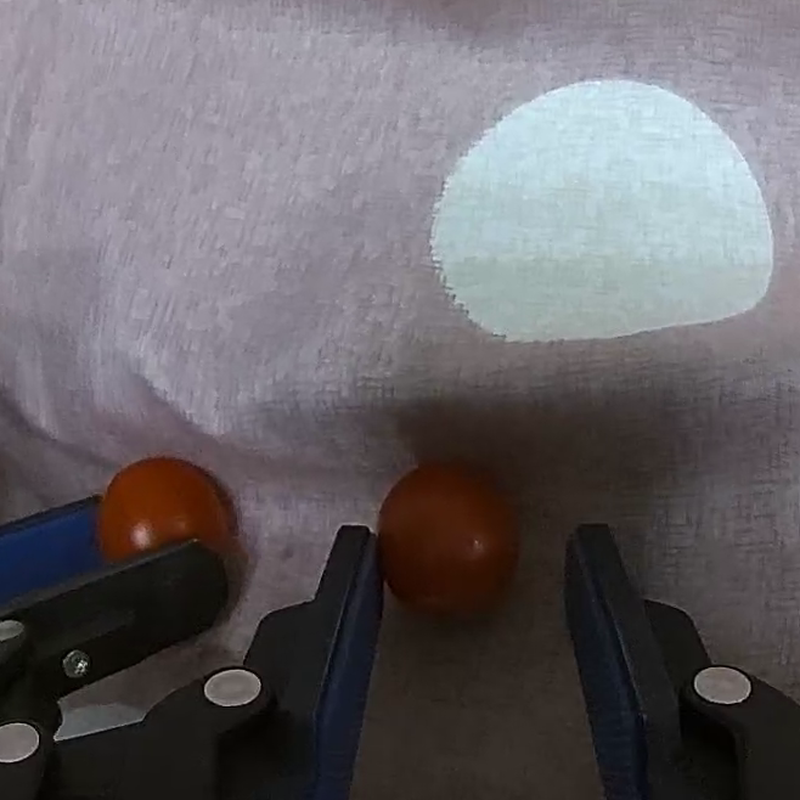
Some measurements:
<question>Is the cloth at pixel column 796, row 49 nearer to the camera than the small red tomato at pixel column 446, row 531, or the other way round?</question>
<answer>small red tomato</answer>
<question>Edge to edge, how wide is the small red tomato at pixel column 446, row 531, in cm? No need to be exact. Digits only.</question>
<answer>2</answer>
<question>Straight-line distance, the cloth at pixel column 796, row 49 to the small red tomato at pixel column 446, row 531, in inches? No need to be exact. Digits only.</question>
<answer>5</answer>
